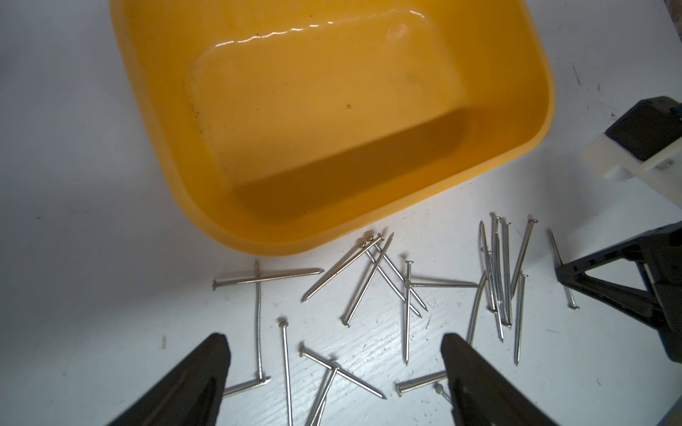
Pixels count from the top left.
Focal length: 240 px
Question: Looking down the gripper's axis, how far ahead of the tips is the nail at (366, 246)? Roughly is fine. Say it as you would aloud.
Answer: Nine centimetres.

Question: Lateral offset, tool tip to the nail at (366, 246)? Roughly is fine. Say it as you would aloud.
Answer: Right two centimetres.

